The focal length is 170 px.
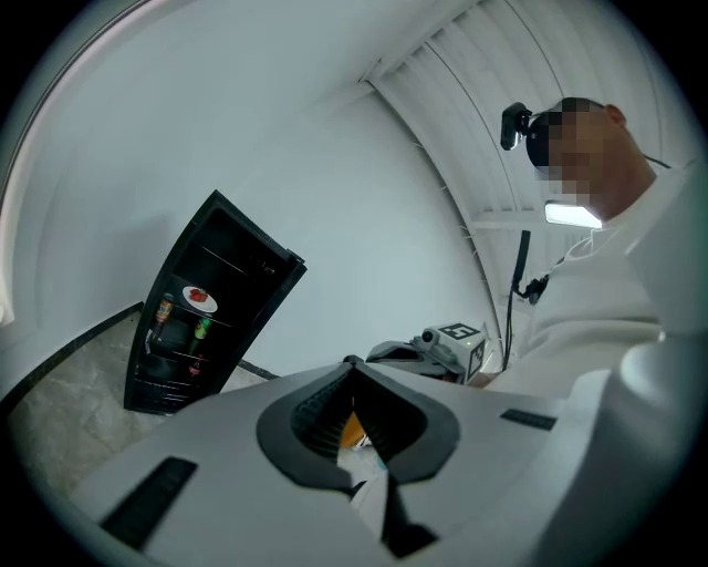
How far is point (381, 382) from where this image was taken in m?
0.080

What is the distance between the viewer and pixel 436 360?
0.679 feet

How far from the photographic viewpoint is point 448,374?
0.184 m

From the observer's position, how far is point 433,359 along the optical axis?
212 mm

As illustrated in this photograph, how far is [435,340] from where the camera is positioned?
0.222 m
